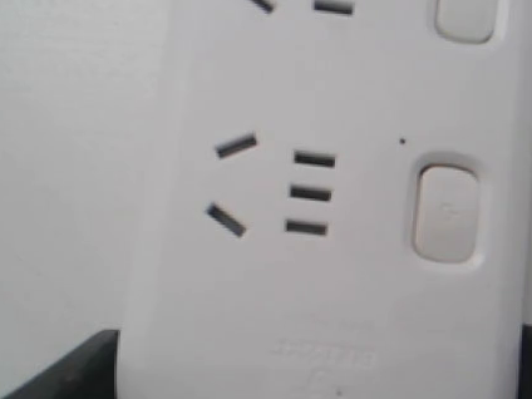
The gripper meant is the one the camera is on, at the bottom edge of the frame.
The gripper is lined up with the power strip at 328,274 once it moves 1mm to the right and 29mm up.
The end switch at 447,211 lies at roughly 109mm from the camera.
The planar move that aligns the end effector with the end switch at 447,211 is 22mm to the right and 37mm up.
